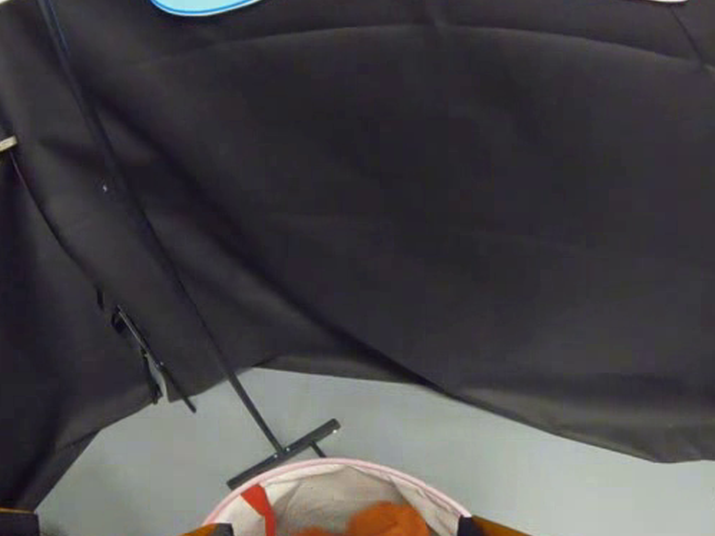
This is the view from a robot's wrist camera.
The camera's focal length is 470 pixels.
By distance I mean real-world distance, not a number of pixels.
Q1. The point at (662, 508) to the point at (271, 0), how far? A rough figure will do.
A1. The distance from the point at (662, 508) to the point at (271, 0) is 101 centimetres.

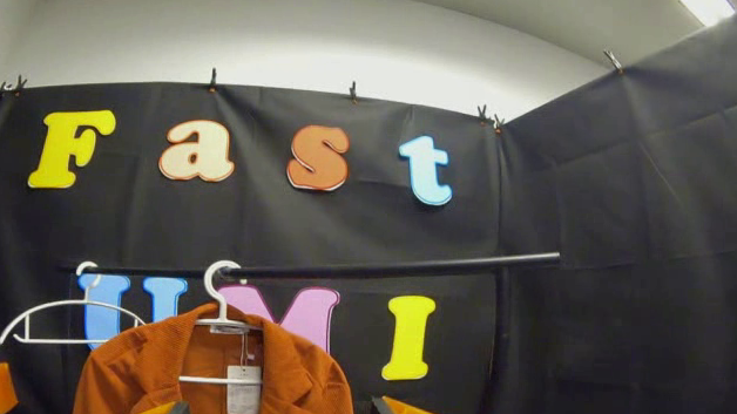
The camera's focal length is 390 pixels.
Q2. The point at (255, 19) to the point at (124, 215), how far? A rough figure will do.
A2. The distance from the point at (255, 19) to the point at (124, 215) is 154 centimetres.

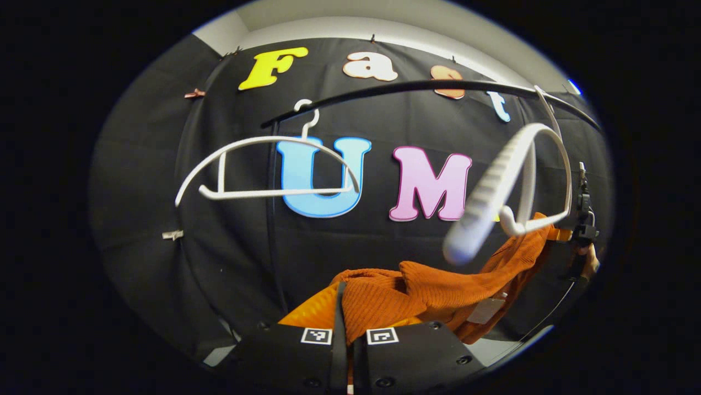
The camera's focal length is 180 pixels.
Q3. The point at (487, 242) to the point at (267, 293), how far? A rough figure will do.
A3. The distance from the point at (487, 242) to the point at (267, 293) is 100 centimetres.

